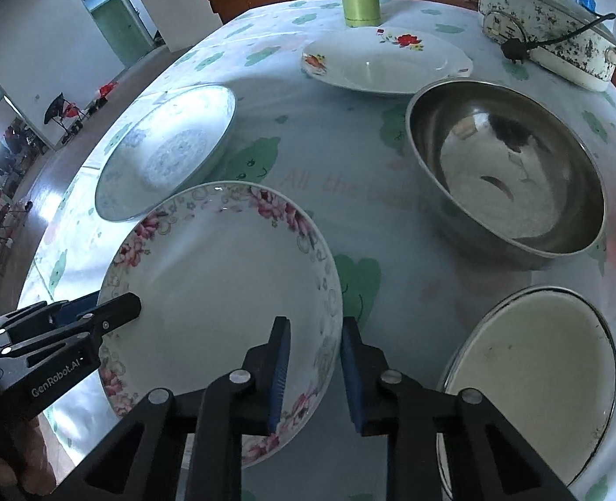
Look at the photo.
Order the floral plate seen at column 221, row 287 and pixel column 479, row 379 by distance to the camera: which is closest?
pixel column 479, row 379

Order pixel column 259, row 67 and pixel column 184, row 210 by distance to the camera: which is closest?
pixel column 184, row 210

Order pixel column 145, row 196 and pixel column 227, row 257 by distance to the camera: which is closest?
pixel column 227, row 257

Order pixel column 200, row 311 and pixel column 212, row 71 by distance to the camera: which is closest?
pixel column 200, row 311

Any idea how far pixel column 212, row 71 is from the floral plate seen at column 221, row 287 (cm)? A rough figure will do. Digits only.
36

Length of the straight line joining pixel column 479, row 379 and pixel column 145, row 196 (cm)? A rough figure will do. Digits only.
30

